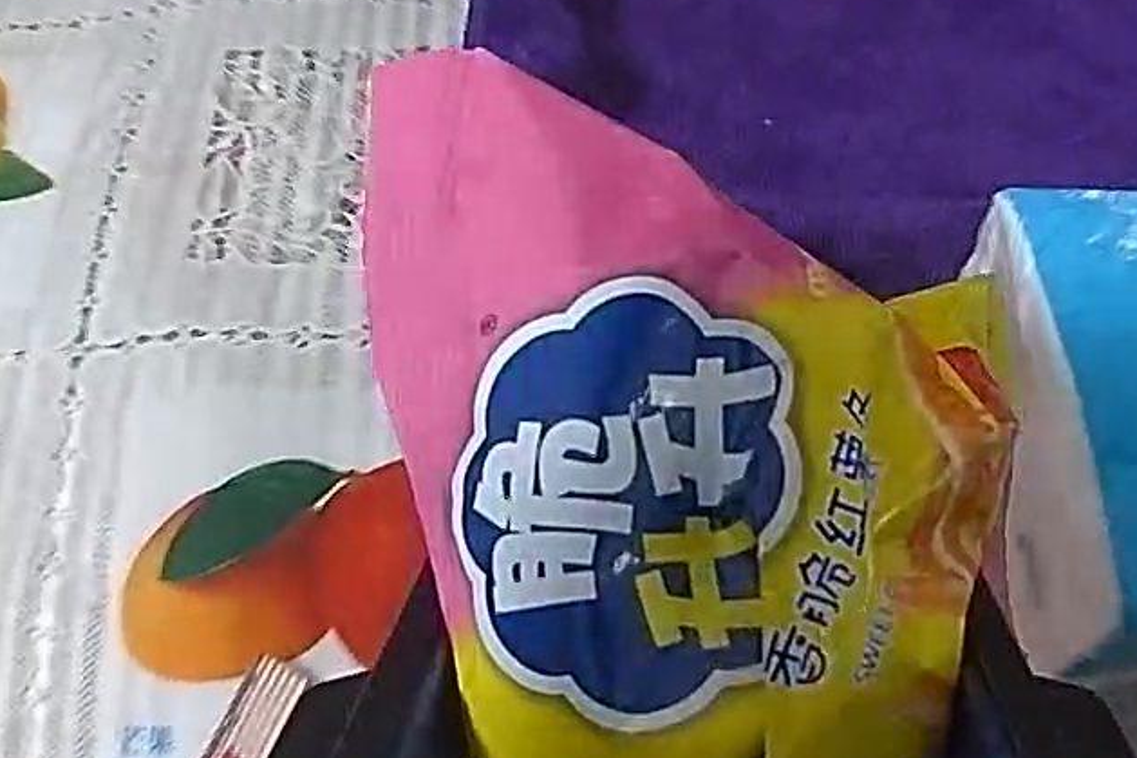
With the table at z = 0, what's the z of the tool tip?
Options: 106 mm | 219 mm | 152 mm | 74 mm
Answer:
74 mm
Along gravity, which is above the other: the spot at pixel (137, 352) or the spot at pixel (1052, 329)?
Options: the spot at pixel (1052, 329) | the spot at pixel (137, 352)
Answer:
the spot at pixel (1052, 329)
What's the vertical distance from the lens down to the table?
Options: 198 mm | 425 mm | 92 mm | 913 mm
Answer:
198 mm
